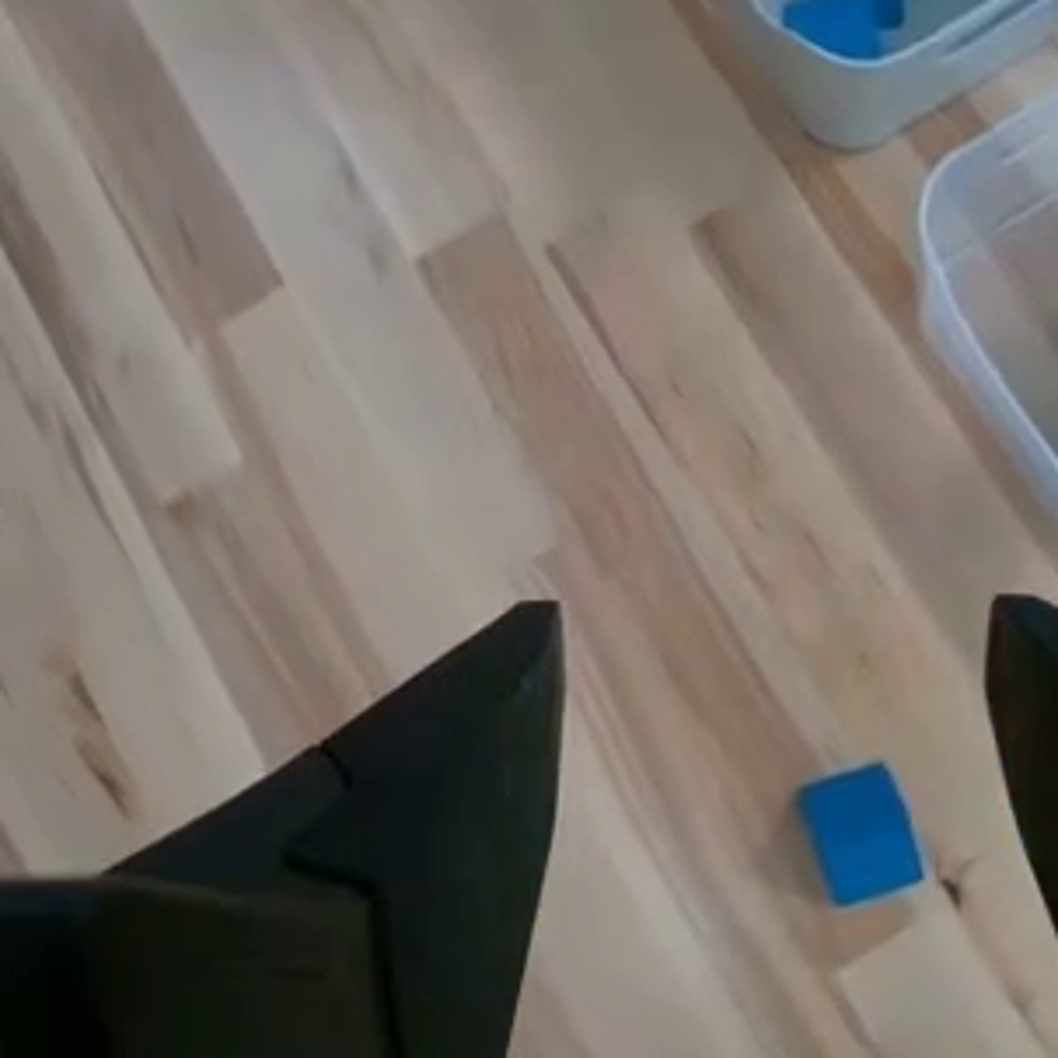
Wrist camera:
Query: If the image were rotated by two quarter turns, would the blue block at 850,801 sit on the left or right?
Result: left
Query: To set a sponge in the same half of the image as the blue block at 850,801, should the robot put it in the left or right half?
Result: right
